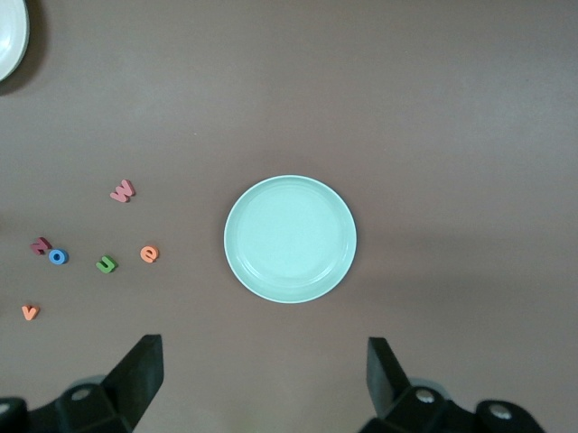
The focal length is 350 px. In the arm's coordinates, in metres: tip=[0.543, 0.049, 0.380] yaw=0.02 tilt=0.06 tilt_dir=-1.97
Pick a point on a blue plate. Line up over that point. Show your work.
Blue plate: at (290, 229)
Spot straight below the gripper: (287, 216)
Offset right in the picture ≈ 0.004 m
Offset up in the picture ≈ -0.022 m
Picture right, in the arm's axes = (cos(yaw), sin(yaw)) = (cos(0.02), sin(0.02)) = (1.000, 0.020)
Picture up, in the arm's axes = (-sin(yaw), cos(yaw)) = (-0.020, 1.000)
Move = offset right · picture right + offset up · picture up = 0.004 · (1.000, 0.020) + (-0.022) · (-0.020, 1.000) = (0.004, -0.022) m
Target = tip + move = (0.543, 0.049) + (0.004, -0.022) = (0.547, 0.027) m
Distance to move = √(0.004² + (-0.022)²) = 0.022 m
Lined up already (within 0.02 m)? 0.022 ≥ 0.02, so no
